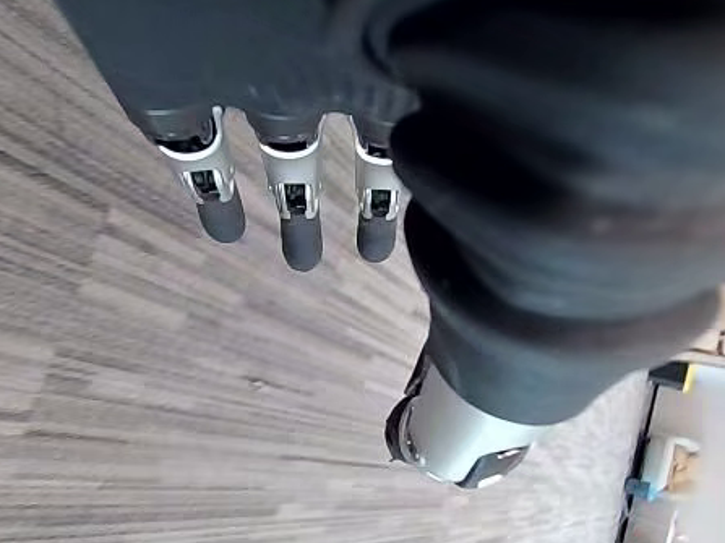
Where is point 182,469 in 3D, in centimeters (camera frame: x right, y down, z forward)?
(-27.3, 30.1, 71.7)

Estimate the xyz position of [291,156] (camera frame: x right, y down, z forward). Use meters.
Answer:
(-0.022, -0.035, 0.158)

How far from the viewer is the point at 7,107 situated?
520mm

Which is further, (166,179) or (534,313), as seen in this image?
(166,179)

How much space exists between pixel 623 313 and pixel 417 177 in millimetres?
32

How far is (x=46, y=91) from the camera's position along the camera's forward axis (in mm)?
545

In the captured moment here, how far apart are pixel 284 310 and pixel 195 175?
702 millimetres

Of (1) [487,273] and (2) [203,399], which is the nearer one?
(1) [487,273]

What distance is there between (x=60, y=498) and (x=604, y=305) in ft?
2.370

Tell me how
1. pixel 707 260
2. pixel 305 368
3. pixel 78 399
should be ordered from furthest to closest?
pixel 305 368, pixel 78 399, pixel 707 260

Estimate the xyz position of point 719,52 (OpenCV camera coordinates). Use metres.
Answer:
(0.031, -0.019, 0.044)

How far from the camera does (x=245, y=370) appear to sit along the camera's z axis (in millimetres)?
793

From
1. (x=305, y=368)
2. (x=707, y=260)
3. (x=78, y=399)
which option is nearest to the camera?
(x=707, y=260)

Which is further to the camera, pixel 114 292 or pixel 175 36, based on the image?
pixel 114 292

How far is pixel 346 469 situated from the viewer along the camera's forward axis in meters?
1.039

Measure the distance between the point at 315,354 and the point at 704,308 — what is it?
880 millimetres

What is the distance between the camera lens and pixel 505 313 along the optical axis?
0.224 feet

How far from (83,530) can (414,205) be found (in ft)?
2.423

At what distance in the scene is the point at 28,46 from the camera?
52.9cm

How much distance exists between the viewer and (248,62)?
83mm

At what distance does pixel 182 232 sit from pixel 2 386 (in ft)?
0.911

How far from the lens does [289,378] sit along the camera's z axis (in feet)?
2.868

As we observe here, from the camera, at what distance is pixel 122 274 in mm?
623
